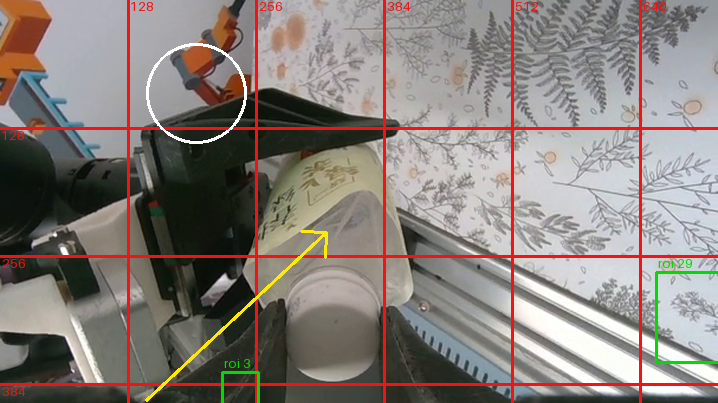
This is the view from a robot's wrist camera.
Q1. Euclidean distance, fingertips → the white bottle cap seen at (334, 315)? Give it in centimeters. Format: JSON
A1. {"result_cm": 1.5}

